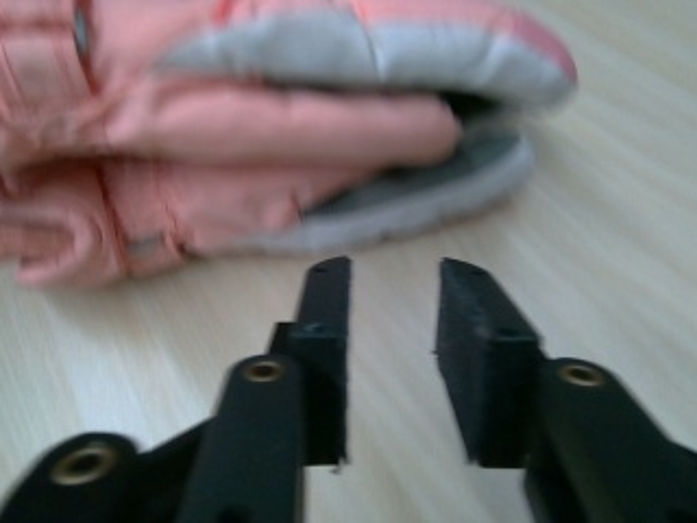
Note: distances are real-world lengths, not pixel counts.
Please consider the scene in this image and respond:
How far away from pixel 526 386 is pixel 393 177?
0.122 m

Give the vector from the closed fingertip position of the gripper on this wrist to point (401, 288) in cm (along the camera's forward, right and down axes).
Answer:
(7.0, 1.2, 0.4)

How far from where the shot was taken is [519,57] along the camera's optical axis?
0.137m

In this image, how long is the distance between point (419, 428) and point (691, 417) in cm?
8.8

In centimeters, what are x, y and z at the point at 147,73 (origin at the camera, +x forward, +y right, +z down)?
(14.4, -6.1, -5.8)

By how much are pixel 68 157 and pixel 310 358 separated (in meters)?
0.143

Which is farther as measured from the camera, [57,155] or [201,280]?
[201,280]

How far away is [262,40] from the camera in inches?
5.31

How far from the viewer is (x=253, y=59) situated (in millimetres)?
139

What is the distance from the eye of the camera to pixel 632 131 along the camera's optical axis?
8.31 inches

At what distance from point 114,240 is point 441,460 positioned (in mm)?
133

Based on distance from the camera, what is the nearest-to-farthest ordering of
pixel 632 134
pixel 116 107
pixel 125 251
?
pixel 116 107 → pixel 125 251 → pixel 632 134

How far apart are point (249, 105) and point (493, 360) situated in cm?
11.2

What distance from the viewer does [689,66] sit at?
8.98 inches

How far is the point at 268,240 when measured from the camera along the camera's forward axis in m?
0.186

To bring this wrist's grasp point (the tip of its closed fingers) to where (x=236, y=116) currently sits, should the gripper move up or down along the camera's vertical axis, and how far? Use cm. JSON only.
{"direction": "up", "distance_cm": 5.2}

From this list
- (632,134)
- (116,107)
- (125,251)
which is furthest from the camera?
(632,134)

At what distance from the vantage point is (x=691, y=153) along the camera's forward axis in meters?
0.202

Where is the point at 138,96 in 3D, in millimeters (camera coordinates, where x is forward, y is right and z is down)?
(146, -65, -51)

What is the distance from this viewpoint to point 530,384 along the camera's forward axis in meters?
0.072

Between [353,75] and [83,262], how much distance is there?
0.360 ft

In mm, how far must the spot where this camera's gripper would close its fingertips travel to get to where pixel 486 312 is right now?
37

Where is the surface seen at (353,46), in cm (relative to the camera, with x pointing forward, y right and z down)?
(13.5, 0.2, -6.1)

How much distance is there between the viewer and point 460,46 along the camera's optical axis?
13.4 cm

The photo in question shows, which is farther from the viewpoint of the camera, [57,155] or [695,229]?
[695,229]

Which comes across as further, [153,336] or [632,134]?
[632,134]

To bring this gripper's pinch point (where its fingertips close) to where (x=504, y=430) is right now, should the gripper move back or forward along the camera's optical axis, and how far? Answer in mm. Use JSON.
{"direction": "back", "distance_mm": 36}
